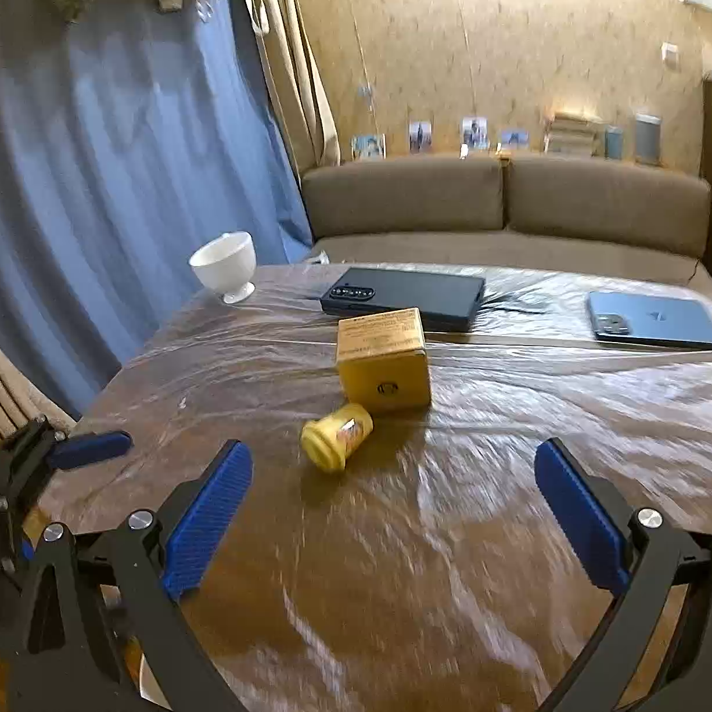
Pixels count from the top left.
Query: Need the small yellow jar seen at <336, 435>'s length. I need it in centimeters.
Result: 4.8 centimeters
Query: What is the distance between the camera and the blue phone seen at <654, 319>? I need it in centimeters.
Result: 26.1 centimeters
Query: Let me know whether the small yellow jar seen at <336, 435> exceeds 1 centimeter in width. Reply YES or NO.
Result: YES
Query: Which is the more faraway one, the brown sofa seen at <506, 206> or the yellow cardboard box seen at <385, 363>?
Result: The brown sofa
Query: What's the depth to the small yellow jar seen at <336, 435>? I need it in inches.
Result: 8.1 inches
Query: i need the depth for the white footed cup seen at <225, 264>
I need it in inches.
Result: 14.2 inches
